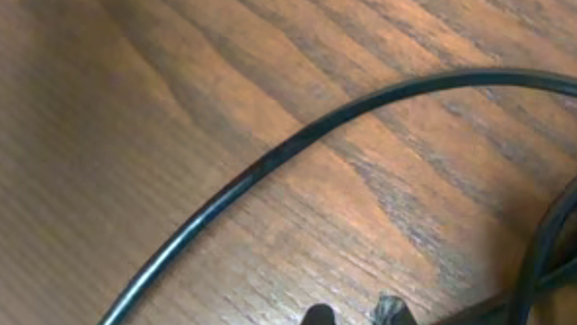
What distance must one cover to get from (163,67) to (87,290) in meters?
0.069

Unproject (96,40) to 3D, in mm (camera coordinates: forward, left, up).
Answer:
(205, 60, 39)

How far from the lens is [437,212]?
6.55 inches

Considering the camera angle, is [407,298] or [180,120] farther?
[180,120]

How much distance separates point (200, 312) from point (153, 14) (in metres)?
0.092

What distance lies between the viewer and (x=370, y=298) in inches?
6.56

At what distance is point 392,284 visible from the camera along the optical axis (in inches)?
6.53

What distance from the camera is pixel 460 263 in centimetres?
16.2

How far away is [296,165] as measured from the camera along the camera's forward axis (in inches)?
7.06

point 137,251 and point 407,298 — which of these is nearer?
point 407,298

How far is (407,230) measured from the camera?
16.8 centimetres

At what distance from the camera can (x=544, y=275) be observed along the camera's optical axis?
155 millimetres

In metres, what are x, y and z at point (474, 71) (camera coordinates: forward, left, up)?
(0.171, -0.052, 0.025)

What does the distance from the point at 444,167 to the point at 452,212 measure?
0.012 m

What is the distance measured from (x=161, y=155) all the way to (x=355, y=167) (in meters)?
0.058

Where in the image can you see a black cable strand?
(505,320)

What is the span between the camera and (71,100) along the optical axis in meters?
0.202
